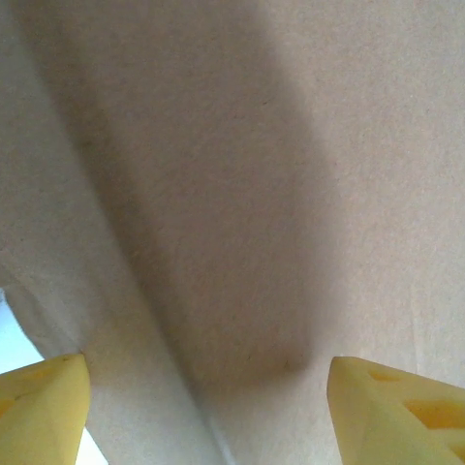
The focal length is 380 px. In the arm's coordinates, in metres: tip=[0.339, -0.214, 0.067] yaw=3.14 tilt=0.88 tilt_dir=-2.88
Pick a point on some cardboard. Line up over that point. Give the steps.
Cardboard: pixel (95, 135)
Going straight down, the gripper lands at: (208, 374)
Error right in the image: about -0.020 m
Error up in the image: about 0.057 m
Image right, in the arm's axes = (cos(yaw), sin(yaw)) = (cos(3.14), sin(3.14)) = (-1.000, 0.002)
Image up, in the arm's axes = (-sin(yaw), cos(yaw)) = (-0.002, -1.000)
Move = error right * image right + error up * image up = -0.020 * (-1.000, 0.002) + 0.057 * (-0.002, -1.000) = (0.020, -0.057) m
New position = tip + move = (0.339, -0.214) + (0.020, -0.057) = (0.359, -0.271) m
Length of the move = sqrt(0.020^2 + (-0.057)^2) = 0.060 m
Already lined up (within 0.02 m)? 0.060 >= 0.02, so no
